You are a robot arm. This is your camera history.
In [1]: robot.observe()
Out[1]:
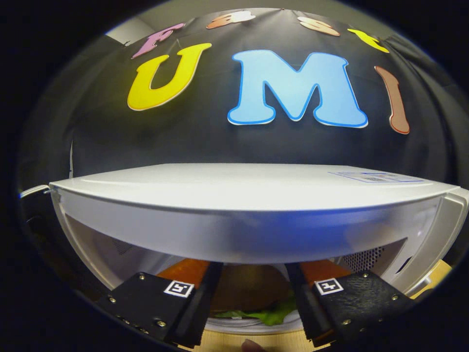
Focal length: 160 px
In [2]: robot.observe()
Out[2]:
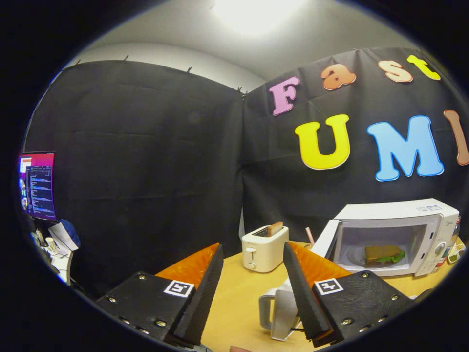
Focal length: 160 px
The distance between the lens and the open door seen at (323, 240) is 24.2 cm.
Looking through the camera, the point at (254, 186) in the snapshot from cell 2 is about 103.7 cm away.
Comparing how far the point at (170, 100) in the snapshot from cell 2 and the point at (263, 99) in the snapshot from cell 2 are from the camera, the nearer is the point at (170, 100) in the snapshot from cell 2.
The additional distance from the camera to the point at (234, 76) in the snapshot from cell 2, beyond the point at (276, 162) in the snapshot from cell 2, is 91.5 cm.
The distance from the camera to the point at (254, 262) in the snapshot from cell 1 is 6.0 cm.
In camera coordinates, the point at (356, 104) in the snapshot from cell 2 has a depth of 54.0 cm.
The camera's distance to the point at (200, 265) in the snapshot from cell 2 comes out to 10.0 cm.
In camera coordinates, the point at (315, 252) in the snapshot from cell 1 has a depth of 5.5 cm.
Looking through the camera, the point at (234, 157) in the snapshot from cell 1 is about 36.2 cm away.
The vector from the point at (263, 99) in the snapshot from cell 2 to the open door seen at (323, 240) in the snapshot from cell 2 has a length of 117.0 cm.
